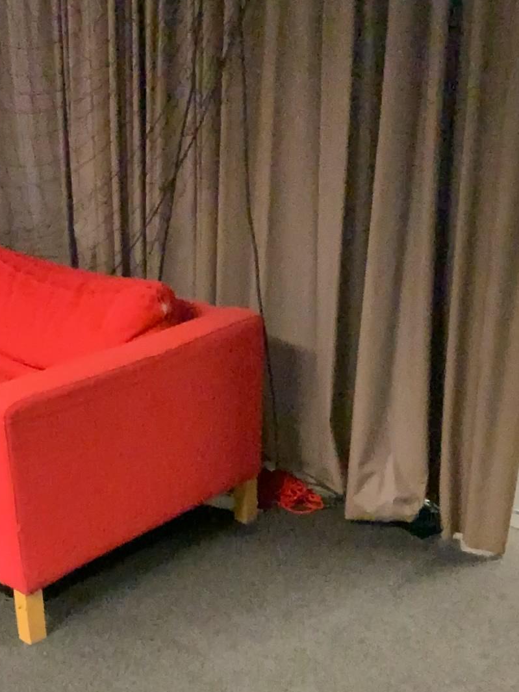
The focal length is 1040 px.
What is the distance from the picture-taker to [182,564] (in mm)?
2806

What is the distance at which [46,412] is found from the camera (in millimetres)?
2353

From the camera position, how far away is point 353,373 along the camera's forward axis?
9.81 feet

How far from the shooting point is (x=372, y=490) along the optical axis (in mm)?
3008

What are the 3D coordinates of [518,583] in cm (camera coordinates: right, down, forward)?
(68, 62, 275)

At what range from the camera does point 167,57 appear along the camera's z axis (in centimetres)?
307

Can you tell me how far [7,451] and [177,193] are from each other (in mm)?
1139

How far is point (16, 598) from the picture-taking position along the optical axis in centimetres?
242

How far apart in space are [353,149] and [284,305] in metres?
0.49

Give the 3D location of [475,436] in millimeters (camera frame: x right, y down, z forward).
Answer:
(567, 243, 2794)

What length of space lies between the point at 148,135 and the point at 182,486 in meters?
1.10

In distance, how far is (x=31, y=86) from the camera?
3579mm

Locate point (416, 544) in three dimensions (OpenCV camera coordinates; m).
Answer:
(0.44, 0.56, 2.95)

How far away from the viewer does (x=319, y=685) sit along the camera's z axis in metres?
2.31

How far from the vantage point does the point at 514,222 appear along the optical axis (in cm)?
265

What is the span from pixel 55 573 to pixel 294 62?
148 cm
